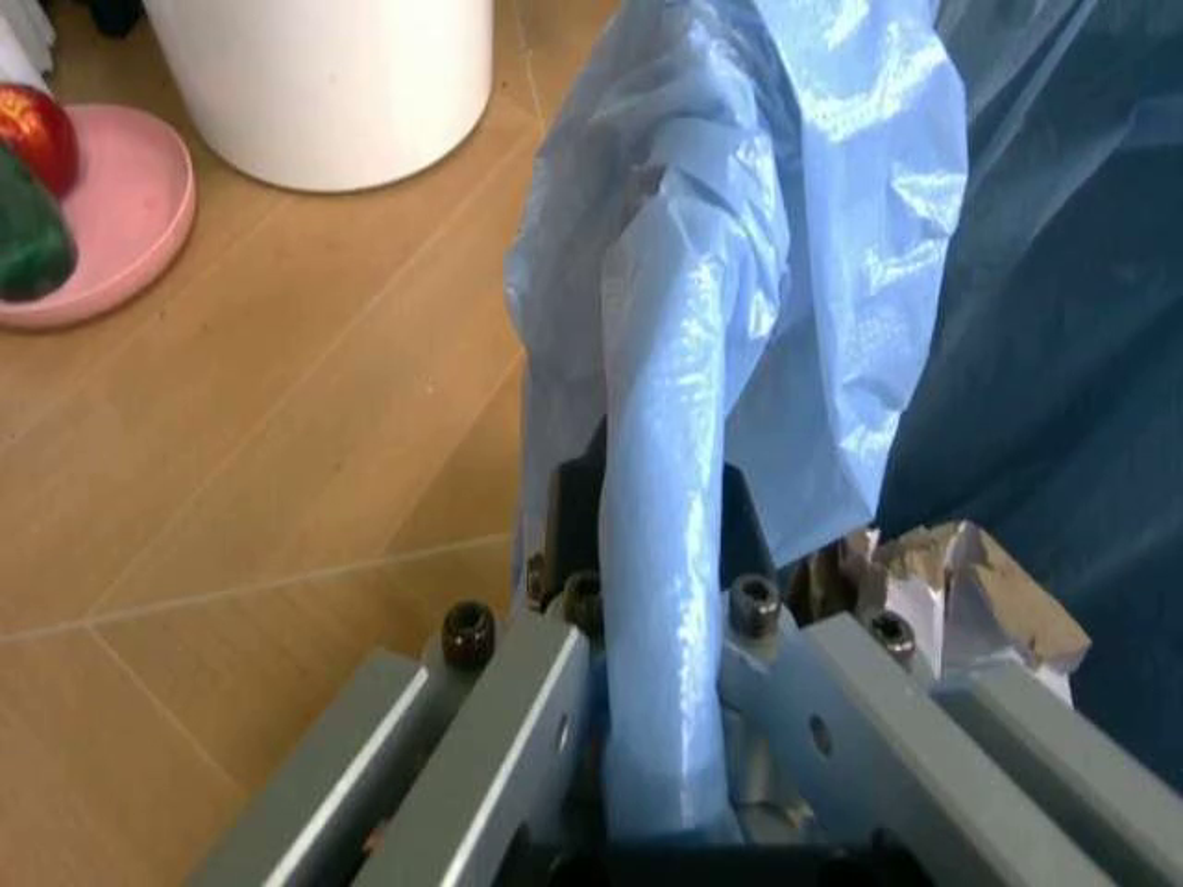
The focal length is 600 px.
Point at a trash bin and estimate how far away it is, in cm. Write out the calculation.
Position in the image: (315, 93)
Edges: (183, 96), (487, 96)
Size in pixels = 487 − 183 = 304 px
Real size ≈ 29.5 cm
Distance = focal length × real size ÷ size in pixels = 600 × 29.5 ÷ 304 = 58.2 cm
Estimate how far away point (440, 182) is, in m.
0.639
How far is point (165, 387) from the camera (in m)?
0.497
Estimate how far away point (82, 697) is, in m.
0.393
